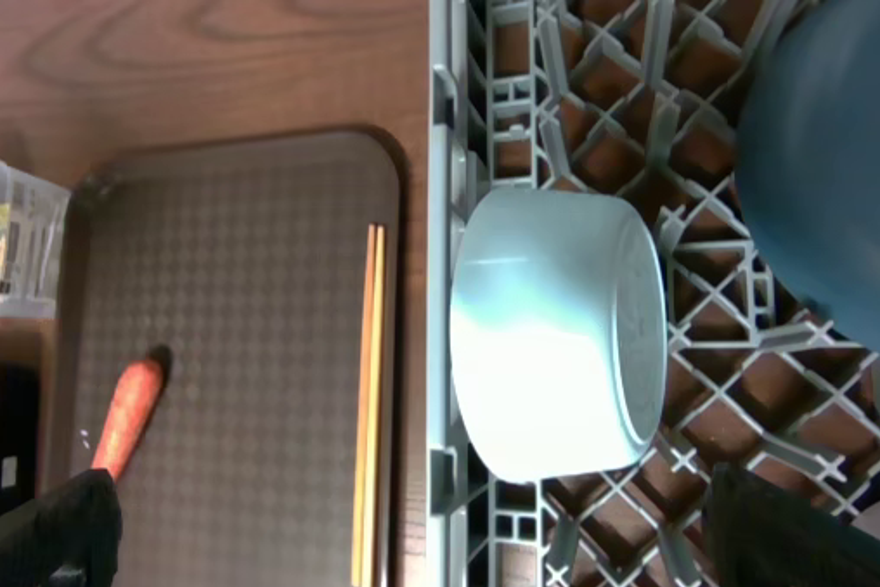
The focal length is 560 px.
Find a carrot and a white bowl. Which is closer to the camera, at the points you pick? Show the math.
Carrot: at (142, 374), depth ≈ 42.1 cm
White bowl: at (558, 295), depth ≈ 17.6 cm
Comparison: 17.6 < 42.1
Answer: white bowl
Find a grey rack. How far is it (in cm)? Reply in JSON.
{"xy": [504, 113], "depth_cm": 36.0}
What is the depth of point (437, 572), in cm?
25.6
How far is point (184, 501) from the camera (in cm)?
41.7
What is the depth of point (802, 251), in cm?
23.5
